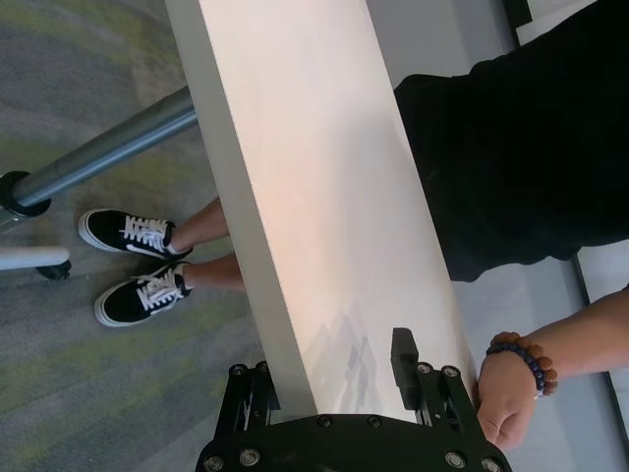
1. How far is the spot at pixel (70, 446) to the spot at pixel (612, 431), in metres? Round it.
I'd say 1.33 metres.
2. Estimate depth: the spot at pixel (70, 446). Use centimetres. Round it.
Maybe 77 centimetres.
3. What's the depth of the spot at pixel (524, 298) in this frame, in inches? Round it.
I'd say 44 inches.
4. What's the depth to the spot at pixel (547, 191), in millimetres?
Estimated at 503 millimetres.
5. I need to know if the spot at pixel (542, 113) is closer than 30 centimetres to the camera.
no
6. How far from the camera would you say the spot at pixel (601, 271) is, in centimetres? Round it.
Approximately 100 centimetres.
